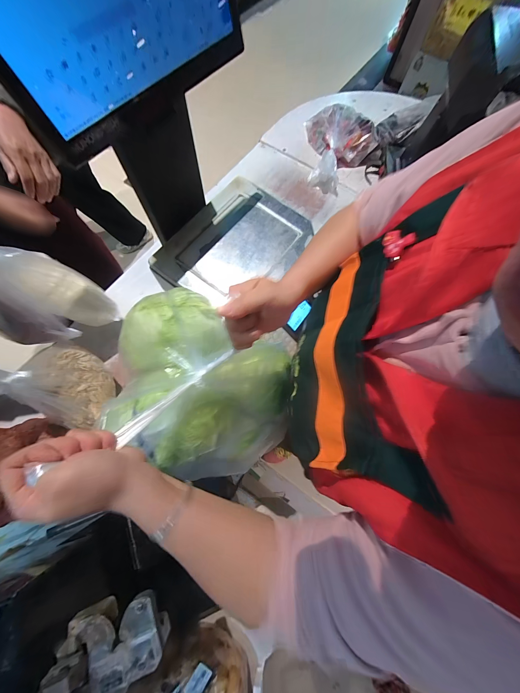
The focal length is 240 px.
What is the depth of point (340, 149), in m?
0.76
